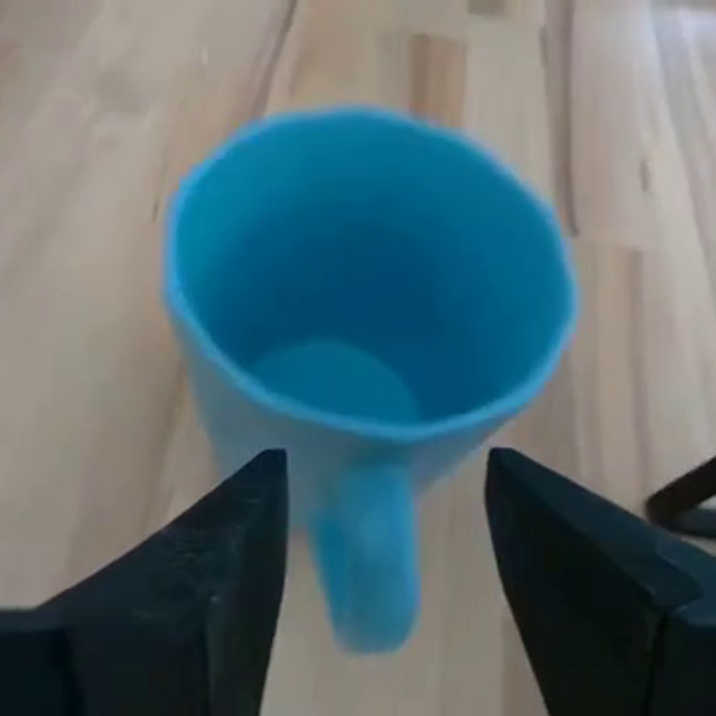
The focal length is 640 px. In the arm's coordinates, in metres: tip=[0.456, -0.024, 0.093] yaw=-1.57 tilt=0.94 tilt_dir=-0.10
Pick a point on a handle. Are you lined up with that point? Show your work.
Handle: at (362, 528)
Spot straight below the gripper: (377, 507)
Error right in the image ≈ -0.003 m
Error up in the image ≈ -0.004 m
Image right, in the arm's axes = (cos(yaw), sin(yaw)) = (cos(-1.57), sin(-1.57)) = (0.001, -1.000)
Image up, in the arm's axes = (-sin(yaw), cos(yaw)) = (1.000, 0.001)
Move = error right * image right + error up * image up = -0.003 * (0.001, -1.000) + (-0.004) * (1.000, 0.001) = (-0.004, 0.003) m
New position = tip + move = (0.456, -0.024) + (-0.004, 0.003) = (0.452, -0.021) m
Length of the move = sqrt((-0.004)^2 + 0.003^2) = 0.005 m
Lined up (within 0.02 m)? 0.005 < 0.02, so yes
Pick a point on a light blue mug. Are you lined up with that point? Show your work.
Light blue mug: at (370, 291)
Spot straight below the gripper: (377, 507)
Error right in the image ≈ 0.007 m
Error up in the image ≈ 0.085 m
Image right, in the arm's axes = (cos(yaw), sin(yaw)) = (cos(-1.57), sin(-1.57)) = (0.001, -1.000)
Image up, in the arm's axes = (-sin(yaw), cos(yaw)) = (1.000, 0.001)
Move = error right * image right + error up * image up = 0.007 * (0.001, -1.000) + 0.085 * (1.000, 0.001) = (0.085, -0.007) m
New position = tip + move = (0.456, -0.024) + (0.085, -0.007) = (0.541, -0.031) m
Length of the move = sqrt(0.085^2 + (-0.007)^2) = 0.085 m
Lined up (within 0.02 m)? 0.085 >= 0.02, so no
